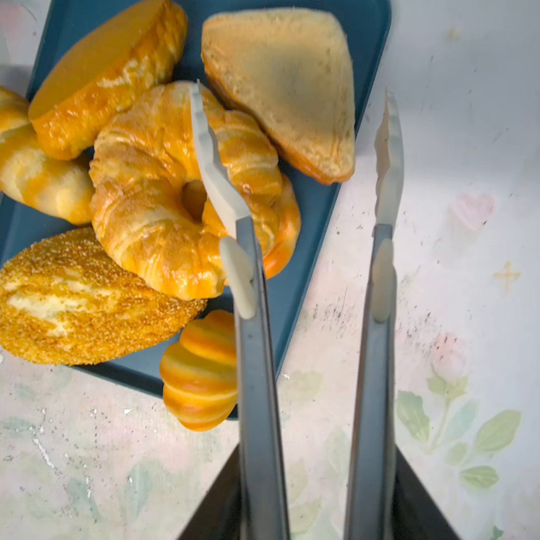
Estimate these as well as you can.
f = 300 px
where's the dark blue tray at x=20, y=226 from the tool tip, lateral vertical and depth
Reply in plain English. My fingers reach the dark blue tray once I move 0.255 m left, 0.009 m up and 0.204 m forward.
